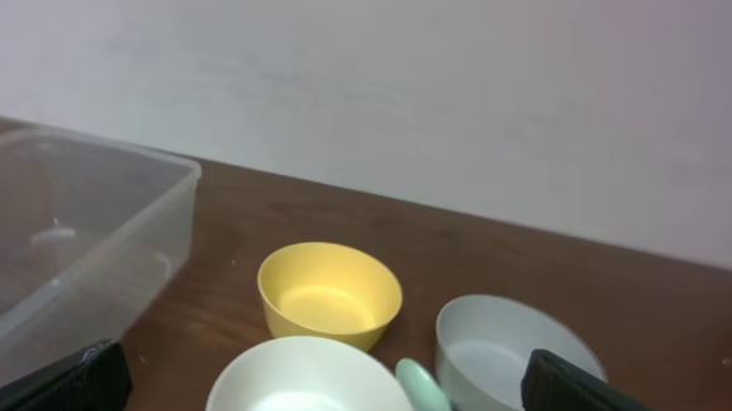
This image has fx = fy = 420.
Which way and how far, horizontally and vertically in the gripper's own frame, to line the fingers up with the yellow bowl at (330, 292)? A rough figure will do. 0.01 m right, 0.15 m down
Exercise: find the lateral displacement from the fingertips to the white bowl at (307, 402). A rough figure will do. 0.01 m left
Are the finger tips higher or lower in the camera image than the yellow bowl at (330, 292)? lower
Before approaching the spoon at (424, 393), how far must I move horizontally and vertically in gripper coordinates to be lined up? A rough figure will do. 0.08 m right, 0.17 m down
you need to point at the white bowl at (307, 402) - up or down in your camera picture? down
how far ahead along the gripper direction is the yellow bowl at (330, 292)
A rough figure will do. 0.26 m
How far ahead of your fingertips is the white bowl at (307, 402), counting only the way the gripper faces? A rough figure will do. 0.14 m
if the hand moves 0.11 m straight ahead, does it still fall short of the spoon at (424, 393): yes
